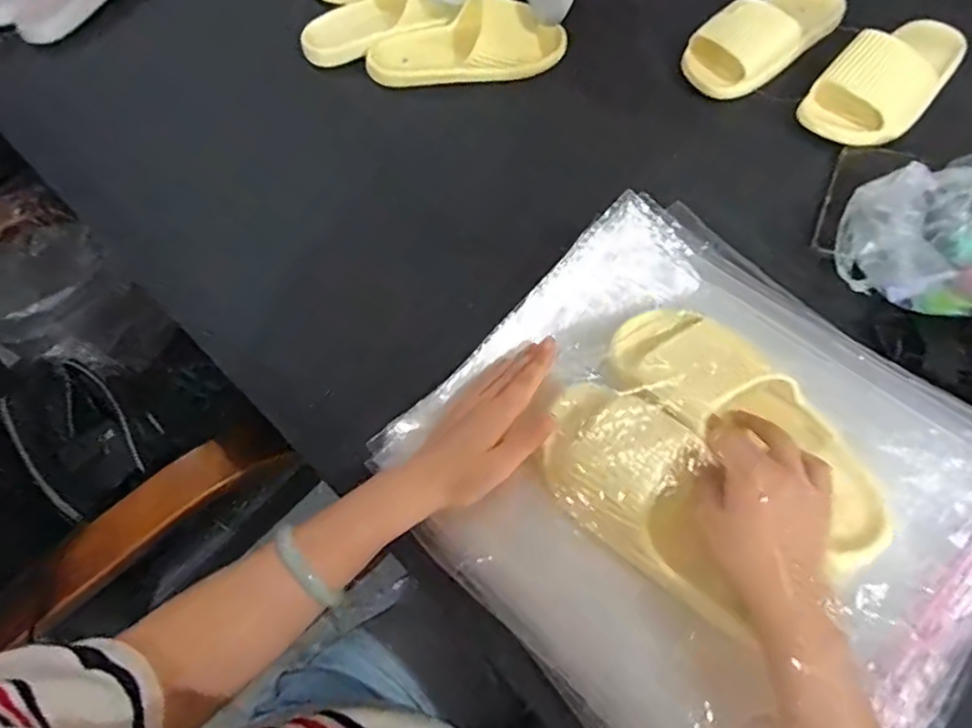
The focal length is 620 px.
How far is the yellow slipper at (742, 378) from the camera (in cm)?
46.7
